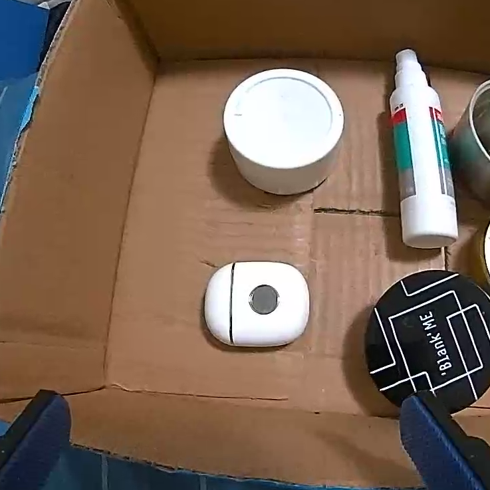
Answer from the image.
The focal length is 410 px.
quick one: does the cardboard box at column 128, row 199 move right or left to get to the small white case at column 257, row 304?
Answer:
right
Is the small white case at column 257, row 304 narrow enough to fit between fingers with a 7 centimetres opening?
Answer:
yes
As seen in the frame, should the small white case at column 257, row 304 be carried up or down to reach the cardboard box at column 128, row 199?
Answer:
up
